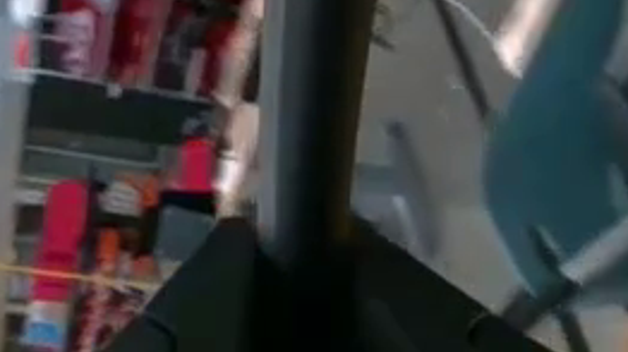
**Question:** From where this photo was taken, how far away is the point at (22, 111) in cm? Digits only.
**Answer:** 524.1

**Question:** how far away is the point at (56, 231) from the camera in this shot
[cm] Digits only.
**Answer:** 292.0

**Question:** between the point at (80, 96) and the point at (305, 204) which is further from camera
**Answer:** point at (80, 96)

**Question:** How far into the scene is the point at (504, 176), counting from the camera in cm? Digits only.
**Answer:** 65.3

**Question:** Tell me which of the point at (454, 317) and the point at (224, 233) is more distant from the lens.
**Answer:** point at (224, 233)

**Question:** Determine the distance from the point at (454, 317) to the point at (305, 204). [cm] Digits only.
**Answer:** 2.0

